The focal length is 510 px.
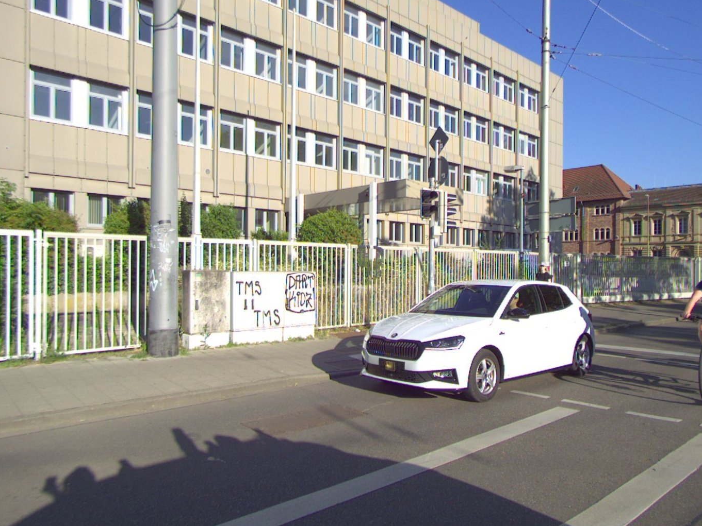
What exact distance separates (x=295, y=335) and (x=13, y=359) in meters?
4.94

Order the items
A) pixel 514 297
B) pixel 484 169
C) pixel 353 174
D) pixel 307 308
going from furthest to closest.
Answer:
1. pixel 484 169
2. pixel 353 174
3. pixel 307 308
4. pixel 514 297

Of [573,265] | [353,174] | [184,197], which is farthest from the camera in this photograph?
[353,174]

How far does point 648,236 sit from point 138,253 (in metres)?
78.2

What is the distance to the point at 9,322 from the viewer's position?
350 inches

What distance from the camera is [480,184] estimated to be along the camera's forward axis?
47.0m

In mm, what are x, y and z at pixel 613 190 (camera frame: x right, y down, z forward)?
(37979, -10104, 75967)

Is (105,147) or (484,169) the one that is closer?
(105,147)

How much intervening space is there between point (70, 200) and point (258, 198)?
1024 centimetres

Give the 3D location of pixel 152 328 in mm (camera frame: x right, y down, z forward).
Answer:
(-3232, 1024, 8217)

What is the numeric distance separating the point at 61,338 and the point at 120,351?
193 centimetres

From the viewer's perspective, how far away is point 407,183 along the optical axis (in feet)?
80.2

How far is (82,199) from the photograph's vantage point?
928 inches

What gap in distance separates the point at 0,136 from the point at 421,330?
2275 cm

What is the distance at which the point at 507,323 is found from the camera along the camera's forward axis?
653cm

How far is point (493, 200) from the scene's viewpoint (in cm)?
4787

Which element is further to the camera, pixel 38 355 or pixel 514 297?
pixel 38 355

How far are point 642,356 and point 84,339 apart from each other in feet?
31.6

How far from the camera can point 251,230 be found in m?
29.9

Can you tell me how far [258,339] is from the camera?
984 centimetres

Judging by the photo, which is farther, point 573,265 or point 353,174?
point 353,174

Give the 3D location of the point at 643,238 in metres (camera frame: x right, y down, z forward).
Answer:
(40.62, -3.26, 73.08)

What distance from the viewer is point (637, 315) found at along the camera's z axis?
16.7 m
